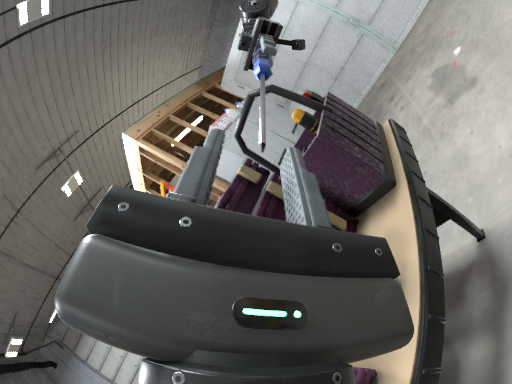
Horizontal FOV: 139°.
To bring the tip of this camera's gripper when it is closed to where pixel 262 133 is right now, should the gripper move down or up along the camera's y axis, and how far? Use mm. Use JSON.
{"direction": "up", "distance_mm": 19}

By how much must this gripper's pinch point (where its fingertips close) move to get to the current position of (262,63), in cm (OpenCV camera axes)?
(1.0, -14.8, 10.6)

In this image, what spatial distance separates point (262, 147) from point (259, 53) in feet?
0.666

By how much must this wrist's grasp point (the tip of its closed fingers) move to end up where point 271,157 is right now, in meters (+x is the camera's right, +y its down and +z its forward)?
(0.197, -0.404, 2.479)

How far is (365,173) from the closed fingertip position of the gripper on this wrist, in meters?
0.322

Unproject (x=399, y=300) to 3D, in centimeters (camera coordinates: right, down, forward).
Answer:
(4.9, 3.7, 5.4)

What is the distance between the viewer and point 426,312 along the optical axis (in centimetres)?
17.6

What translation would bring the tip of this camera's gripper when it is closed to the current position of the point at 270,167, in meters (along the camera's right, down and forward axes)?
(0.045, -0.043, 0.480)

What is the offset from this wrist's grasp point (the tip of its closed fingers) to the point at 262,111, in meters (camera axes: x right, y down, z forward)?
(0.008, -0.047, 0.044)

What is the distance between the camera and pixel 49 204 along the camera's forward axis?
11.234 feet

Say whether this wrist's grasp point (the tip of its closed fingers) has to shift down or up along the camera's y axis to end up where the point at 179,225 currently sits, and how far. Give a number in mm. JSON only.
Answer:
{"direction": "down", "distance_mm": 40}

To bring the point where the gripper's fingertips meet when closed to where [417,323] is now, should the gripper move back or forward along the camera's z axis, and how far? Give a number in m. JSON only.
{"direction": "forward", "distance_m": 0.024}

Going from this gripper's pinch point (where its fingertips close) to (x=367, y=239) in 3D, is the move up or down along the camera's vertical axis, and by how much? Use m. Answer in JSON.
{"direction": "down", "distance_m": 0.049}

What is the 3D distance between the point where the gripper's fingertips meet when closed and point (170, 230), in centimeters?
10.5

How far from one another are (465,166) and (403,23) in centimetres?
293.4

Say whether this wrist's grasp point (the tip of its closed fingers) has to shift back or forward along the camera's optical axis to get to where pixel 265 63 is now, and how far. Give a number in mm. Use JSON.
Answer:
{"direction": "forward", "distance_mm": 108}

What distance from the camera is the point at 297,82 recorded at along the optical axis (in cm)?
346.3

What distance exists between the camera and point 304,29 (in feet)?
8.856

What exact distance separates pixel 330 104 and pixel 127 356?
27.678 feet

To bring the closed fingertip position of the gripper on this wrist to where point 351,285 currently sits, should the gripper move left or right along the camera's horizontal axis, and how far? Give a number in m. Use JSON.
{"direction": "right", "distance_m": 0.031}
